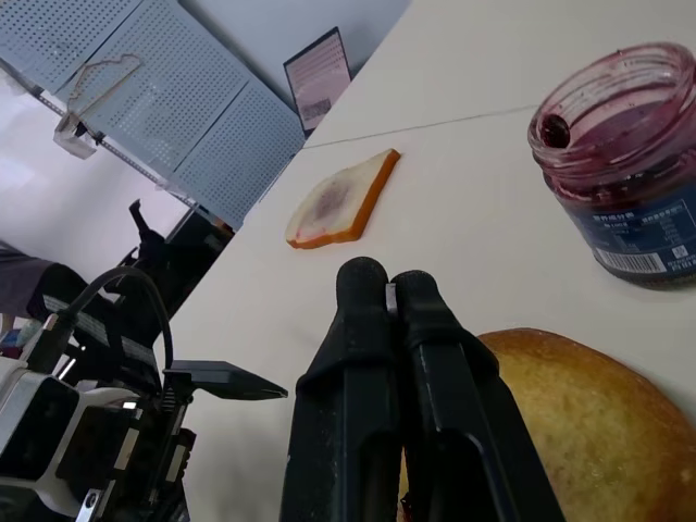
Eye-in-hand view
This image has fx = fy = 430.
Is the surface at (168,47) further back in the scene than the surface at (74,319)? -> yes
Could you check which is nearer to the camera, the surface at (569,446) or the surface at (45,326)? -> surface at (569,446)
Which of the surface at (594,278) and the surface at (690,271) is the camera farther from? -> surface at (594,278)
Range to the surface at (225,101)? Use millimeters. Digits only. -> 1457
